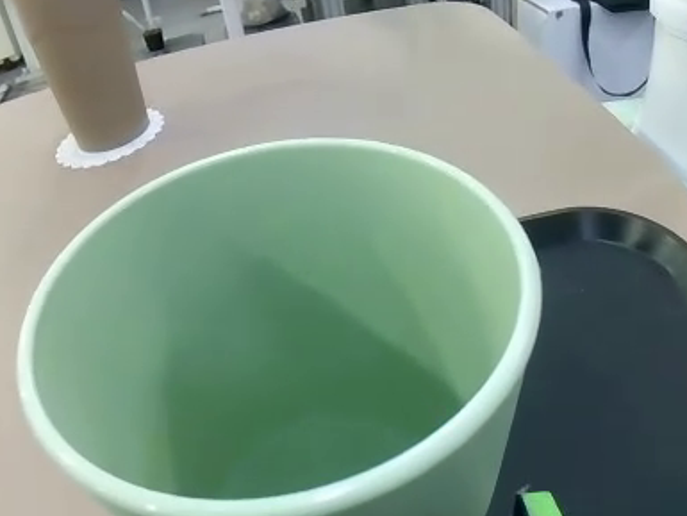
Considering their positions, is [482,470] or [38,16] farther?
[38,16]

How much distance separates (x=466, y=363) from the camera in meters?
0.127

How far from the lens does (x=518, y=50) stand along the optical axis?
55.3cm

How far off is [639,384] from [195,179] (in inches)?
8.72

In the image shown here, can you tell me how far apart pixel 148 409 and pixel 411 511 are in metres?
0.069

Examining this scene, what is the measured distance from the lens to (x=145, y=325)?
127 mm

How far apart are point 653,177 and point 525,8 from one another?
1.645 meters

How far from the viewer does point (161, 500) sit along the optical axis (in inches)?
2.76

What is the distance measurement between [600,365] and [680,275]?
0.077 m

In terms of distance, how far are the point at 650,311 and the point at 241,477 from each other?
0.231 metres

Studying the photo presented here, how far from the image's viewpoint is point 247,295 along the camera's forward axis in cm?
14.4

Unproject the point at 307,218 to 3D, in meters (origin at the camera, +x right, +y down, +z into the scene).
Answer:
(-0.008, -0.009, 0.141)

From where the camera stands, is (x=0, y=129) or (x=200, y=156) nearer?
(x=200, y=156)

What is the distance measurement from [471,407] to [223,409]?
0.084 meters

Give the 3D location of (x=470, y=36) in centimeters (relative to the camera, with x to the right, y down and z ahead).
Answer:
(12.3, -21.3, 59.0)

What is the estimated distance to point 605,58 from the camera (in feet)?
5.898

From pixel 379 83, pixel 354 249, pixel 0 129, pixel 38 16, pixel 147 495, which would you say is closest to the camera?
pixel 147 495

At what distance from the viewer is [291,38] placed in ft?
2.093

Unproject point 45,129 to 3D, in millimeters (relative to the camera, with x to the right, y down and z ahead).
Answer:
(-282, -126, 562)

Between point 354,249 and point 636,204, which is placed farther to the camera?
point 636,204

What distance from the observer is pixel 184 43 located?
2.128m

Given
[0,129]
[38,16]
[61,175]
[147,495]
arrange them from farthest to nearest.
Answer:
[0,129]
[61,175]
[38,16]
[147,495]

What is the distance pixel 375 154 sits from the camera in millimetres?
125
